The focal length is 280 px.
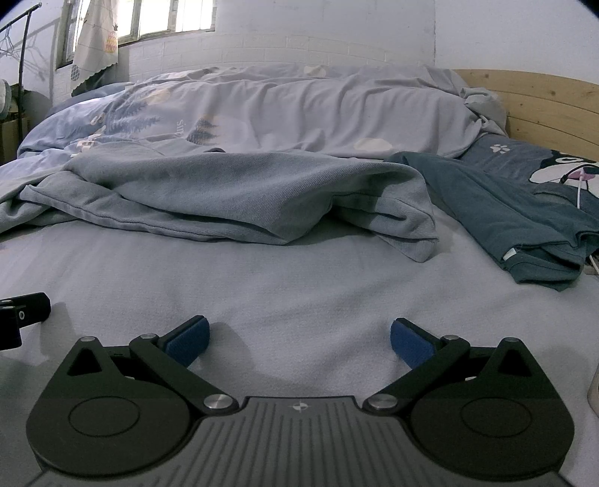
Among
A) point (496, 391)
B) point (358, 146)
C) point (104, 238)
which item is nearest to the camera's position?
point (496, 391)

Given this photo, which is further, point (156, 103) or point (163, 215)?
point (156, 103)

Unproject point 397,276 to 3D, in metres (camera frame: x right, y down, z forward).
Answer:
(0.073, 0.017, 0.200)

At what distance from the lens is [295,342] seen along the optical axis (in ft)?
0.476

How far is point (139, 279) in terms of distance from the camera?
0.177m

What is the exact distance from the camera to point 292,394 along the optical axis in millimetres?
117

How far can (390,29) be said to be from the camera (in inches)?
40.57

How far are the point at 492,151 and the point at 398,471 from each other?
2.644 feet

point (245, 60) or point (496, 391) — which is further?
point (245, 60)

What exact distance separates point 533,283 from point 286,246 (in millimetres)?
237

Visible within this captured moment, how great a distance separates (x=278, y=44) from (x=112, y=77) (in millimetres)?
822

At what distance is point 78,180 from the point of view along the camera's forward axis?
0.234 meters

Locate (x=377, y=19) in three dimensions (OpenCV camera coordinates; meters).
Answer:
(0.394, -1.179, 1.003)

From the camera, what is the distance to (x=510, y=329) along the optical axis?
0.149 metres

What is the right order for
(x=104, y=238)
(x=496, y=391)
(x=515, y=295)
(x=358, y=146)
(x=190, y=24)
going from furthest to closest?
(x=190, y=24)
(x=358, y=146)
(x=104, y=238)
(x=515, y=295)
(x=496, y=391)

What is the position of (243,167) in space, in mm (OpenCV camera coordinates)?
(-46, -71, 219)

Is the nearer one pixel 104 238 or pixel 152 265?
pixel 152 265

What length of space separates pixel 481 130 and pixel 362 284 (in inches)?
30.86

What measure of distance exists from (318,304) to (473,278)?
137 millimetres

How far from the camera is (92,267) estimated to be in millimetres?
182

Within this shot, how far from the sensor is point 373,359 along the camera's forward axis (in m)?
0.136

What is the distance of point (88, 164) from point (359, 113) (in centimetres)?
71.1

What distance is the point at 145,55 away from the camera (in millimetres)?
939
